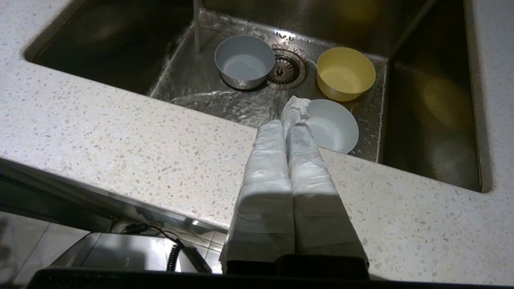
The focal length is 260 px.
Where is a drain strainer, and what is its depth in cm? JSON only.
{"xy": [286, 76], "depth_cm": 55.0}
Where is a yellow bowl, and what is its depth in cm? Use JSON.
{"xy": [345, 66], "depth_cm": 55.2}
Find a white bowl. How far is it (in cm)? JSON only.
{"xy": [331, 123], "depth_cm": 49.6}
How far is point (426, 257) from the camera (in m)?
0.202
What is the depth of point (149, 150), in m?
0.232
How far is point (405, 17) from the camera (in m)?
0.501
